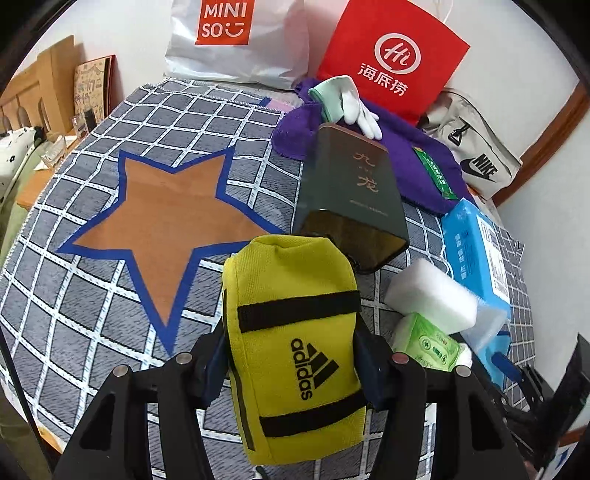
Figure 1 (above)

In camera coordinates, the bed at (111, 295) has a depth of 12.4 centimetres.
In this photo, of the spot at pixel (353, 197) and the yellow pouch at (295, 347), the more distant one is the spot at pixel (353, 197).
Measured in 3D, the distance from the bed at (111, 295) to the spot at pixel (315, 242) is 14.7 centimetres.
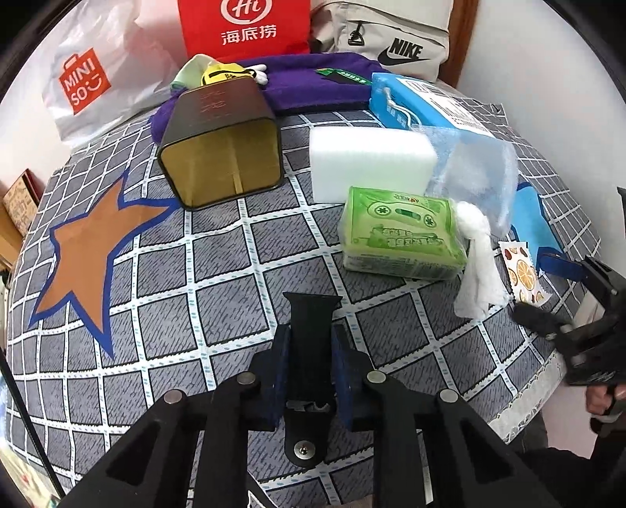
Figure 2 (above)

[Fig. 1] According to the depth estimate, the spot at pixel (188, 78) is 26.3 centimetres from the camera.
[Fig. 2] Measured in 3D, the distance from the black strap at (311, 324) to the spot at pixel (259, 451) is 7.3 centimetres.
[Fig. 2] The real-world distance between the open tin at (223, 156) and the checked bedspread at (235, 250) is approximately 6.3 centimetres.
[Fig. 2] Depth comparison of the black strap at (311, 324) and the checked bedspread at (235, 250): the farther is the checked bedspread.
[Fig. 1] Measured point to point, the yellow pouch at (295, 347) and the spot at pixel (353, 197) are 10.5 centimetres apart.
